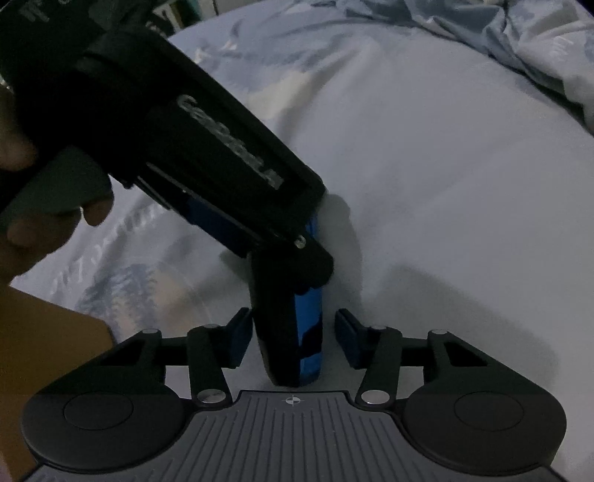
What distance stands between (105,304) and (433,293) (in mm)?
243

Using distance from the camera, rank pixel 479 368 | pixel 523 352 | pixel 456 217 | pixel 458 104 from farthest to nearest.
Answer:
pixel 458 104, pixel 456 217, pixel 523 352, pixel 479 368

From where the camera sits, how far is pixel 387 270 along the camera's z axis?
0.179 meters

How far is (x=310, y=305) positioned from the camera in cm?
12.1

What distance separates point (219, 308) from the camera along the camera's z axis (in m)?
0.172

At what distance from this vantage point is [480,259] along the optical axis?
0.174m

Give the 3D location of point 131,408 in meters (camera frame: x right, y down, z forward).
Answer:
(-0.036, 0.035, 0.046)

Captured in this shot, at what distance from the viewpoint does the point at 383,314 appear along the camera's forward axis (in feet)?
0.538

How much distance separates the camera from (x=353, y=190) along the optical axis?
0.700ft

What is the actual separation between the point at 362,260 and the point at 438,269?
5.5 cm

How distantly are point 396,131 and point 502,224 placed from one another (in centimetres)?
13.2

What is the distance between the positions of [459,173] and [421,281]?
4.62 inches

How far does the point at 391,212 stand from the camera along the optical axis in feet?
0.661

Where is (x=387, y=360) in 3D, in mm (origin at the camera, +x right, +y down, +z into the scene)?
(27, 32, 74)

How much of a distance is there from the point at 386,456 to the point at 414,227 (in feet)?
0.585

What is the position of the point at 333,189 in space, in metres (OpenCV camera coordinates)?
(0.030, -0.047, 0.214)

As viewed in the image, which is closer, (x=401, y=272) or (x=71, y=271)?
(x=401, y=272)

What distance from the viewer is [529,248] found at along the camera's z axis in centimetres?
17.2

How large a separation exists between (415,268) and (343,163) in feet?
0.351

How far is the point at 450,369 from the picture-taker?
0.062 meters

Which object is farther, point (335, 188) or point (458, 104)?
point (458, 104)

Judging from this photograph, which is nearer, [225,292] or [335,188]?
[225,292]

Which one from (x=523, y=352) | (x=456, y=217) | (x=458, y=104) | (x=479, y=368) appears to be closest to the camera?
(x=479, y=368)
